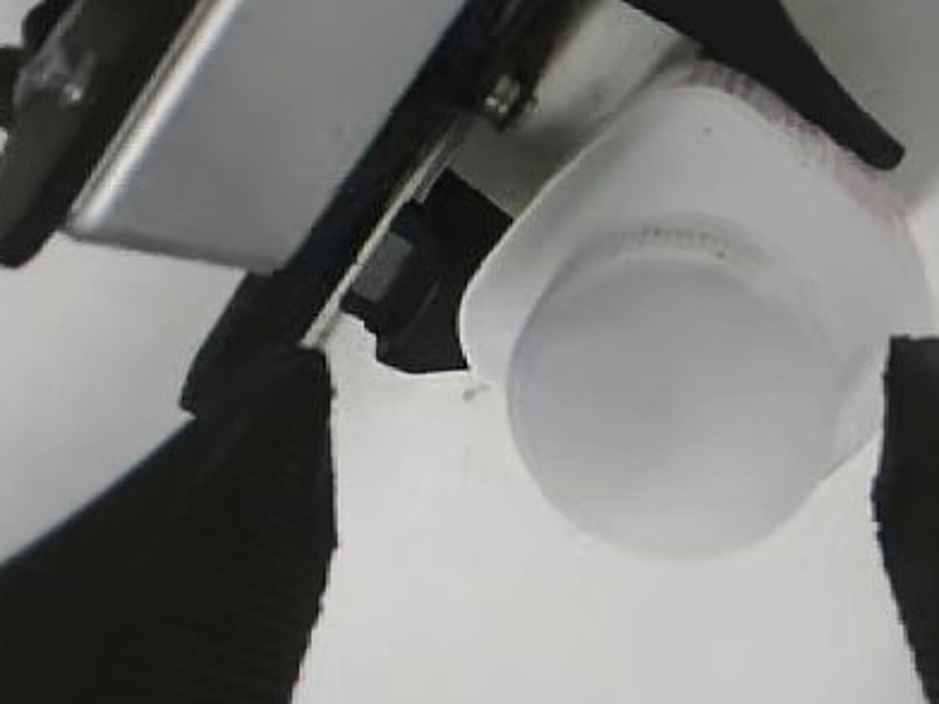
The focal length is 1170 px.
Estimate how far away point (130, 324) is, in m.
0.28
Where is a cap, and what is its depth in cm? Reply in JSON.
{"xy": [679, 408], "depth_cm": 13.4}
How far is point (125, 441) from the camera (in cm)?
29.1
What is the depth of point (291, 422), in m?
0.10
